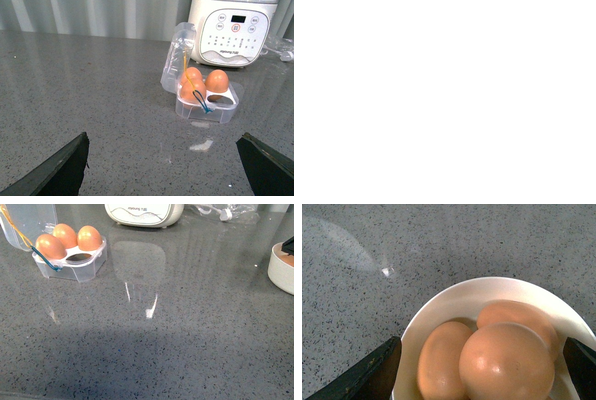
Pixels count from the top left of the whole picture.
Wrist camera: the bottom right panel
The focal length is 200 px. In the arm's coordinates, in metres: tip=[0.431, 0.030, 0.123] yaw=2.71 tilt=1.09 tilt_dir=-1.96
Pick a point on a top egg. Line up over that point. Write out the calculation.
Top egg: pixel (506, 368)
Where the gripper would land: (479, 343)
Gap right in the picture ≈ 0.010 m
Gap up in the picture ≈ -0.016 m
Picture right, in the arm's axes = (cos(yaw), sin(yaw)) = (cos(2.71), sin(2.71)) = (-0.908, 0.418)
Picture up, in the arm's axes = (-sin(yaw), cos(yaw)) = (-0.418, -0.908)
Move = gap right × picture right + gap up × picture up = 0.010 × (-0.908, 0.418) + (-0.016) × (-0.418, -0.908) = (-0.002, 0.019) m
New position = tip + move = (0.431, 0.030) + (-0.002, 0.019) = (0.429, 0.049) m
Distance to move = √((-0.002)² + 0.019²) = 0.019 m
Lined up before moving (within 0.02 m)? 0.019 < 0.02, so yes
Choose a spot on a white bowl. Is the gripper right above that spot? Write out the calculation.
White bowl: pixel (453, 301)
Where the gripper would land: (479, 343)
Gap right in the picture ≈ -0.015 m
Gap up in the picture ≈ 0.036 m
Picture right, in the arm's axes = (cos(yaw), sin(yaw)) = (cos(2.71), sin(2.71)) = (-0.908, 0.418)
Picture up, in the arm's axes = (-sin(yaw), cos(yaw)) = (-0.418, -0.908)
Move = gap right × picture right + gap up × picture up = -0.015 × (-0.908, 0.418) + 0.036 × (-0.418, -0.908) = (-0.001, -0.039) m
New position = tip + move = (0.431, 0.030) + (-0.001, -0.039) = (0.430, -0.009) m
Distance to move = √((-0.001)² + (-0.039)²) = 0.039 m
Lined up (within 0.02 m)? 0.039 ≥ 0.02, so no
